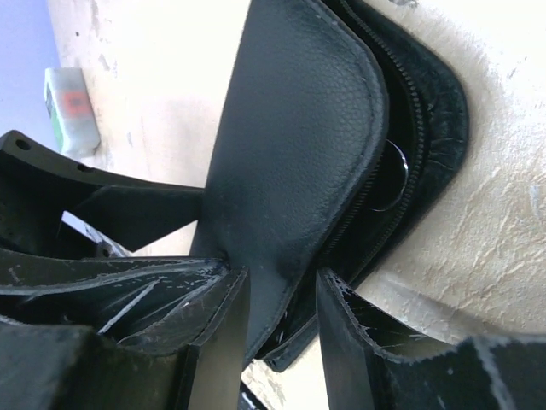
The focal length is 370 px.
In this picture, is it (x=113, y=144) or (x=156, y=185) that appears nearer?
(x=156, y=185)

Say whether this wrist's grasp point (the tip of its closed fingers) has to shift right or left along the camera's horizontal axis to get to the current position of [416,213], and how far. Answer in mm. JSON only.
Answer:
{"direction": "right", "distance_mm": 47}

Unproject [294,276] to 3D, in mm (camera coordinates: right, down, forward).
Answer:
(9, 30, 155)

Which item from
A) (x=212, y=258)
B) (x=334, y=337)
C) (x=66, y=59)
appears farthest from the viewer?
(x=66, y=59)

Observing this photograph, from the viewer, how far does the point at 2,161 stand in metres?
0.198

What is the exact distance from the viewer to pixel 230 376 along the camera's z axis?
0.094 metres

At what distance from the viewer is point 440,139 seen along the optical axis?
4.55 inches

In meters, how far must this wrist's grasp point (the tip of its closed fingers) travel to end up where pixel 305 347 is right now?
0.073

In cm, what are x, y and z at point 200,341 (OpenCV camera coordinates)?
(-1.4, 2.6, 7.0)

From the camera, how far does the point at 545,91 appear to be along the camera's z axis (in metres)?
0.092

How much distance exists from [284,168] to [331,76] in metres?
0.042

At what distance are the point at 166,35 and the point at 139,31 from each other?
0.058 meters

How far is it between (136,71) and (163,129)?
0.066m

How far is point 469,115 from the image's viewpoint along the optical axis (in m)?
0.109

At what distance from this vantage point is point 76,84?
507 millimetres

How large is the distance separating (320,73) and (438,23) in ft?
0.127

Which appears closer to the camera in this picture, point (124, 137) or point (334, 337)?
point (334, 337)

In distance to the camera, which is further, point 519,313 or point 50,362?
point 519,313

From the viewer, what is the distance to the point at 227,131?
0.589 ft

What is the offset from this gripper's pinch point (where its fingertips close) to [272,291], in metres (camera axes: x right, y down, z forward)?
(-0.003, 0.012, 0.024)

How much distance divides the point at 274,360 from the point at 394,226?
136 mm

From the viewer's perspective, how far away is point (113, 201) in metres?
0.225

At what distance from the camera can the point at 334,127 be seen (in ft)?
0.409

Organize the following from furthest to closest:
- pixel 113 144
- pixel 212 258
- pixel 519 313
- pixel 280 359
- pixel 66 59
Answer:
pixel 66 59 > pixel 113 144 > pixel 280 359 > pixel 212 258 > pixel 519 313

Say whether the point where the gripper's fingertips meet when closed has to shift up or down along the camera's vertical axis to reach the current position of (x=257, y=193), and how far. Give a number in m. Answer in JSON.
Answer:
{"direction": "up", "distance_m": 0.033}

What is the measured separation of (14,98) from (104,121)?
27.8 cm

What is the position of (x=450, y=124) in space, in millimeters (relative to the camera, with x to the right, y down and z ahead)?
(55, -25, 112)
